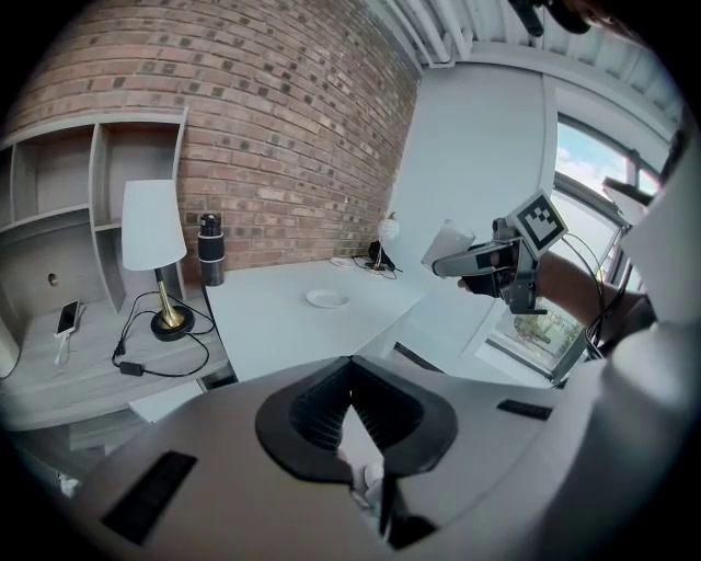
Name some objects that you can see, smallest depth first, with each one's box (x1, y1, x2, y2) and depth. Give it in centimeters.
black water bottle: [198, 214, 225, 286], 44.1 cm
white plate: [306, 289, 349, 308], 64.2 cm
white shade table lamp: [369, 213, 400, 273], 92.5 cm

